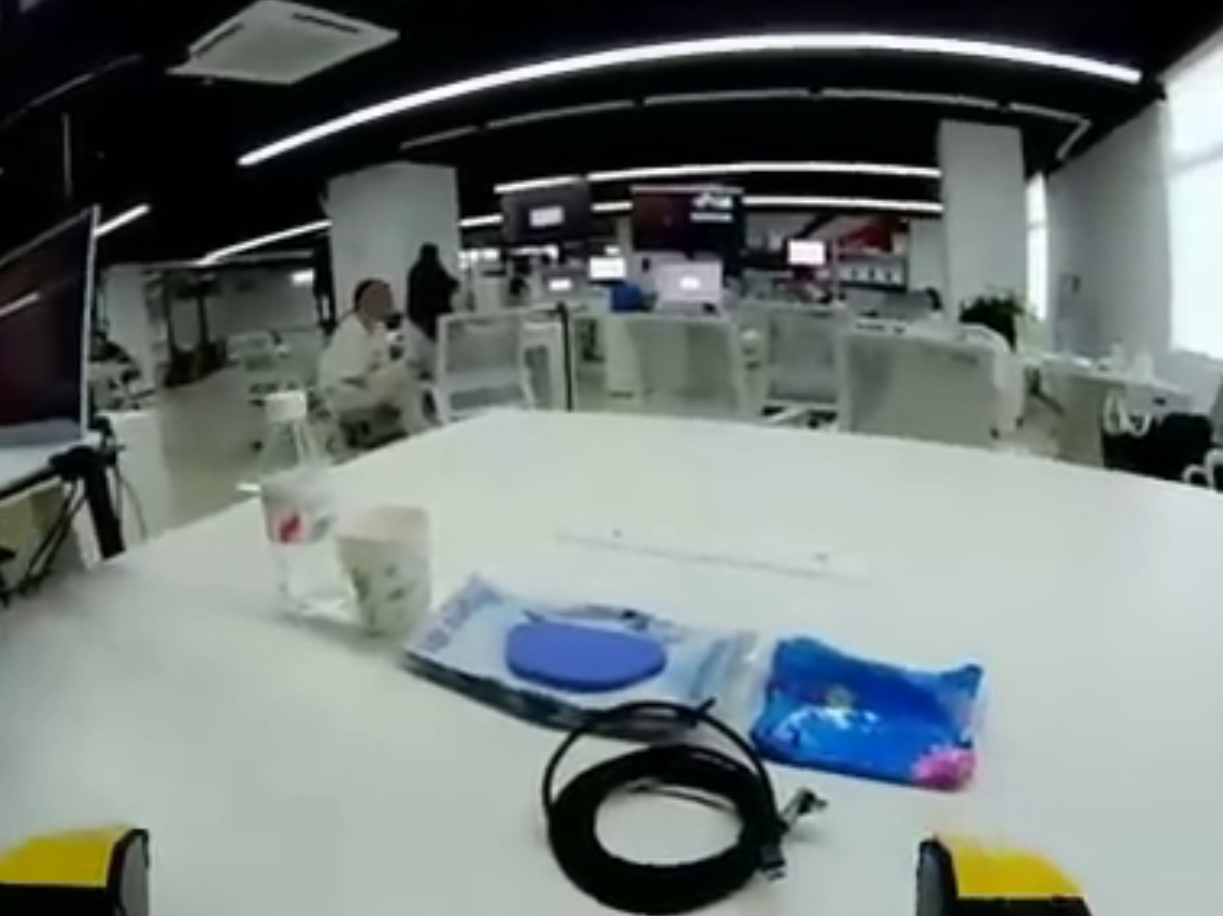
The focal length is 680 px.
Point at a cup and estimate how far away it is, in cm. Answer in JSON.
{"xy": [382, 540], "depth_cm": 46.2}
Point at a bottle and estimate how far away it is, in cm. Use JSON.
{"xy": [295, 491], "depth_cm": 49.8}
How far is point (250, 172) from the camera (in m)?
5.123
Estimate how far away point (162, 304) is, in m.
5.309
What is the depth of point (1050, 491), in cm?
72.0
